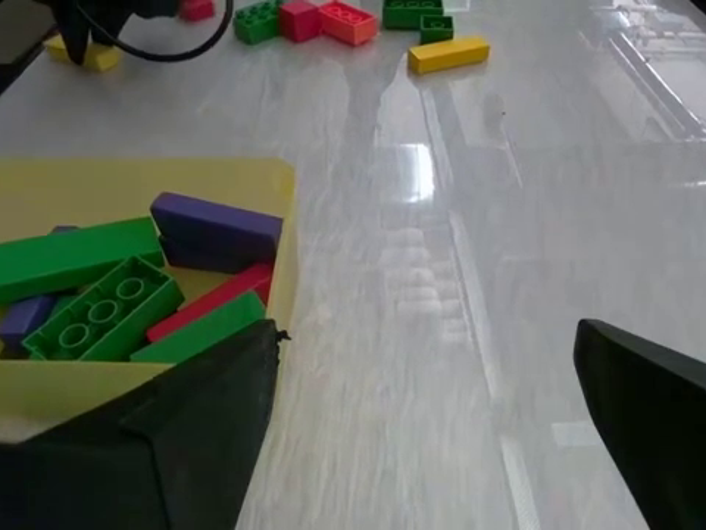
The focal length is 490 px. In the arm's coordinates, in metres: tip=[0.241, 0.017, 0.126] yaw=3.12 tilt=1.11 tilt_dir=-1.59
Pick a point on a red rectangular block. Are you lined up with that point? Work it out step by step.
Red rectangular block: at (253, 280)
Spot straight below the gripper: (403, 527)
Error right in the image ≈ -0.078 m
Error up in the image ≈ 0.111 m
Image right, in the arm's axes = (cos(yaw), sin(yaw)) = (cos(3.12), sin(3.12)) = (-1.000, 0.022)
Image up, in the arm's axes = (-sin(yaw), cos(yaw)) = (-0.022, -1.000)
Move = error right × image right + error up × image up = -0.078 × (-1.000, 0.022) + 0.111 × (-0.022, -1.000) = (0.076, -0.113) m
Goal = tip + move = (0.241, 0.017) + (0.076, -0.113) = (0.317, -0.096) m
Length of the move = √(0.076² + (-0.113)²) = 0.136 m
Lined up (within 0.02 m)? 0.136 ≥ 0.02, so no
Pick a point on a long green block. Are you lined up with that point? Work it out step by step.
Long green block: at (240, 311)
Spot straight below the gripper: (403, 527)
Error right in the image ≈ -0.080 m
Error up in the image ≈ 0.086 m
Image right, in the arm's axes = (cos(yaw), sin(yaw)) = (cos(3.12), sin(3.12)) = (-1.000, 0.022)
Image up, in the arm's axes = (-sin(yaw), cos(yaw)) = (-0.022, -1.000)
Move = error right × image right + error up × image up = -0.080 × (-1.000, 0.022) + 0.086 × (-0.022, -1.000) = (0.078, -0.088) m
Goal = tip + move = (0.241, 0.017) + (0.078, -0.088) = (0.319, -0.071) m
Length of the move = √(0.078² + (-0.088)²) = 0.118 m
Lined up (within 0.02 m)? 0.118 ≥ 0.02, so no
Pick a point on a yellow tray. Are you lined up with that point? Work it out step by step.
Yellow tray: at (5, 199)
Spot straight below the gripper: (403, 527)
Error right in the image ≈ -0.226 m
Error up in the image ≈ 0.156 m
Image right, in the arm's axes = (cos(yaw), sin(yaw)) = (cos(3.12), sin(3.12)) = (-1.000, 0.022)
Image up, in the arm's axes = (-sin(yaw), cos(yaw)) = (-0.022, -1.000)
Move = error right × image right + error up × image up = -0.226 × (-1.000, 0.022) + 0.156 × (-0.022, -1.000) = (0.223, -0.161) m
Goal = tip + move = (0.241, 0.017) + (0.223, -0.161) = (0.464, -0.144) m
Length of the move = √(0.223² + (-0.161)²) = 0.275 m
Lined up (within 0.02 m)? 0.275 ≥ 0.02, so no
